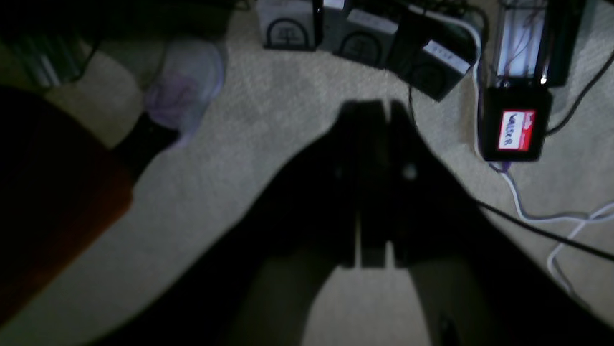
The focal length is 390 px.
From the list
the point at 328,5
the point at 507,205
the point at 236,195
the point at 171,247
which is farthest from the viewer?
the point at 171,247

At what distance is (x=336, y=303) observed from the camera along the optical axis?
3.297 feet

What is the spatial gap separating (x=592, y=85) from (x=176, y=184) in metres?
0.88

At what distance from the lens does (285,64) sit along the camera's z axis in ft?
2.34

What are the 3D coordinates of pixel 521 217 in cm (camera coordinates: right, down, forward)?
(48.2, 10.2, 81.7)

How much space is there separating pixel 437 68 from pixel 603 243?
59.5 cm

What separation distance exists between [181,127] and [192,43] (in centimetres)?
14.6

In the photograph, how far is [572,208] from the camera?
30.17 inches

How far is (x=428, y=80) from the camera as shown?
24.56 inches

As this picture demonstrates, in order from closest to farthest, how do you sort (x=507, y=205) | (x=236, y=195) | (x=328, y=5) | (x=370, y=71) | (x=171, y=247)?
(x=328, y=5)
(x=370, y=71)
(x=507, y=205)
(x=236, y=195)
(x=171, y=247)

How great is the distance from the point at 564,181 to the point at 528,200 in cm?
8.4

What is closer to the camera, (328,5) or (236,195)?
(328,5)

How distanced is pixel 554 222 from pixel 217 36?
0.80 m

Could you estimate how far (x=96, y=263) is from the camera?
3.832 ft

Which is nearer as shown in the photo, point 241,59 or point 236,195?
point 241,59

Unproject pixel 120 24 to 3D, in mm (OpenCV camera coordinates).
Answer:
(-319, -260, 718)

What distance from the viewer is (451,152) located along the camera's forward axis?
0.76m

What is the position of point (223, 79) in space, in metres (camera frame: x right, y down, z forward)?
(-0.150, -0.175, 0.747)

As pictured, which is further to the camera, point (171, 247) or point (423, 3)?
point (171, 247)

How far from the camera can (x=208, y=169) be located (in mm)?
891

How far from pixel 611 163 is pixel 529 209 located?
187 millimetres

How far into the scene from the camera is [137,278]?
116.8cm

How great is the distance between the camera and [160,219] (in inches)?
39.81
